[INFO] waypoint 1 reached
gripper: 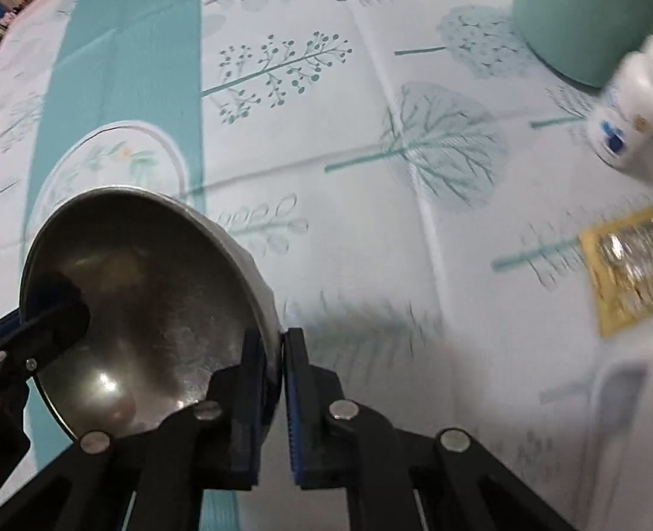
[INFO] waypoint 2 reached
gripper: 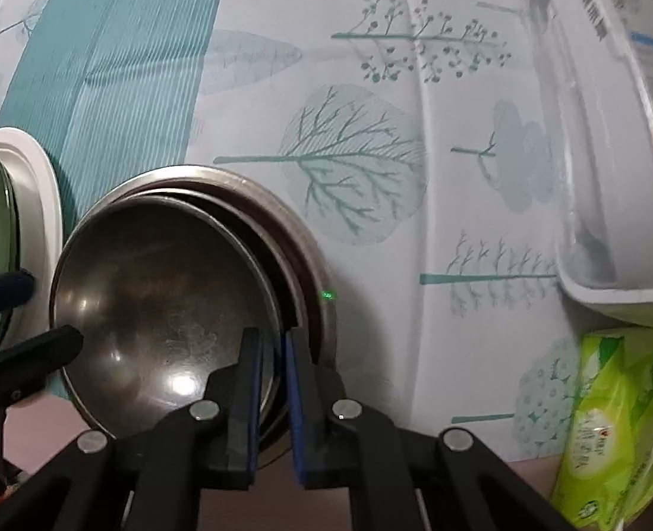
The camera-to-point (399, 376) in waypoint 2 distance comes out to 191 millimeters.
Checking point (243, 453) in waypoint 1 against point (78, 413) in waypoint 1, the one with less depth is point (243, 453) in waypoint 1.
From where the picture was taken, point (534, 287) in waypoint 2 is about 192 millimeters away.
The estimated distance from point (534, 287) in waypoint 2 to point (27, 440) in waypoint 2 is 379 millimeters.
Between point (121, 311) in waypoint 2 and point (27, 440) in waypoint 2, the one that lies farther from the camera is point (27, 440) in waypoint 2.
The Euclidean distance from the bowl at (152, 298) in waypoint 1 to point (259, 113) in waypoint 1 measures 170 millimeters.
